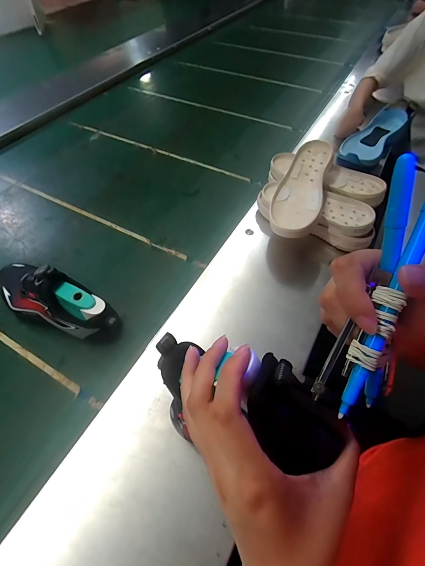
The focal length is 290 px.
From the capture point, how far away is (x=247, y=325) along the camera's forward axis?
48.4 centimetres

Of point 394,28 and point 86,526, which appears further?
point 394,28

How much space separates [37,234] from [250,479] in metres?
0.689

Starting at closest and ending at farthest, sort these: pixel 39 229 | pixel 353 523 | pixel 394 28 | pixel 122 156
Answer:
pixel 353 523 → pixel 39 229 → pixel 122 156 → pixel 394 28

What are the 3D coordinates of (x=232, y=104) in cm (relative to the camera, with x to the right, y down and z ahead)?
(8.6, -77.0, 123.8)

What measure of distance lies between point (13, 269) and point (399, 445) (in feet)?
2.179

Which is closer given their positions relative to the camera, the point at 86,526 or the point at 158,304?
the point at 86,526

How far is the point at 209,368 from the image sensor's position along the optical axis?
0.190 m

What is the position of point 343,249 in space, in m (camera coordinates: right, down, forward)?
(0.260, -0.066, 0.570)

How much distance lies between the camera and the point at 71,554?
32.5 centimetres

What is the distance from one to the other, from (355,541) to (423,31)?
1.312m

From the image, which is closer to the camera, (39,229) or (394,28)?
(39,229)

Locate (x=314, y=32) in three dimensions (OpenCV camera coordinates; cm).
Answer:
(47.7, -117.2, 134.1)

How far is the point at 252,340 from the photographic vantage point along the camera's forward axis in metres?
0.469

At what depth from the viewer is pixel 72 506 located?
0.354 metres

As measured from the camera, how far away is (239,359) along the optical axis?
0.171 meters

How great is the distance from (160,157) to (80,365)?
59.7cm

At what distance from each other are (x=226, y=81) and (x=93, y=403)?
1.229 m

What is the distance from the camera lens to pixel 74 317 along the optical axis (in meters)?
0.469

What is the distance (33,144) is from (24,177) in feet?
0.620

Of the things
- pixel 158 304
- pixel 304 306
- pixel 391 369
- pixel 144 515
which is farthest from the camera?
pixel 158 304

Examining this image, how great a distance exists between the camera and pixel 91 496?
14.06 inches

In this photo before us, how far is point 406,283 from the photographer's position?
0.155 m
